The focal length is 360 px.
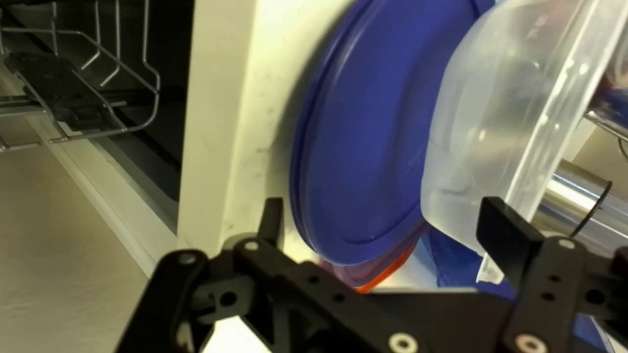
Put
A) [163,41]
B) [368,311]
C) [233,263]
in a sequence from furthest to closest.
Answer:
[163,41] > [233,263] > [368,311]

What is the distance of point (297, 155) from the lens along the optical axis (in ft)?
0.537

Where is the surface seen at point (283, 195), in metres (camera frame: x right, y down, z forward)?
(-0.018, 0.010, 0.193)

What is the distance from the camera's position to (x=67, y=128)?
1.086 ft

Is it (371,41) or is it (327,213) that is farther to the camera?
(327,213)

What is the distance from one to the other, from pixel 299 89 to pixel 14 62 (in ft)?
1.204

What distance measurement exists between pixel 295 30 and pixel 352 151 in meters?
0.068

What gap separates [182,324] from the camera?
0.083 m

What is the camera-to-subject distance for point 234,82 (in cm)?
14.1

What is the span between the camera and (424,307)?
0.090 metres

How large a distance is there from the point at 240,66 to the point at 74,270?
328 mm

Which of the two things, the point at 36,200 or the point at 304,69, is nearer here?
the point at 304,69

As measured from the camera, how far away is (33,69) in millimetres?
363

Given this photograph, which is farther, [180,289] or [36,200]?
[36,200]

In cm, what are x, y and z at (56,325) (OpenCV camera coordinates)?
(-22.7, 12.9, 31.4)

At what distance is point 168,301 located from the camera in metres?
0.089

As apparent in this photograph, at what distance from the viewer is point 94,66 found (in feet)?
1.302

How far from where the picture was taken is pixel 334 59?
5.90 inches

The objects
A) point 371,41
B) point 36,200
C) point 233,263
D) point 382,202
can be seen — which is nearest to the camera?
point 233,263

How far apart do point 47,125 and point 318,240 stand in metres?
0.285

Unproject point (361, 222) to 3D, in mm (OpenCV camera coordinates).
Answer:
(29, 29, 232)

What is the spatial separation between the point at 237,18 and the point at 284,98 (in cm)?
3.8

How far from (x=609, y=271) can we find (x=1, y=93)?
47.6 cm
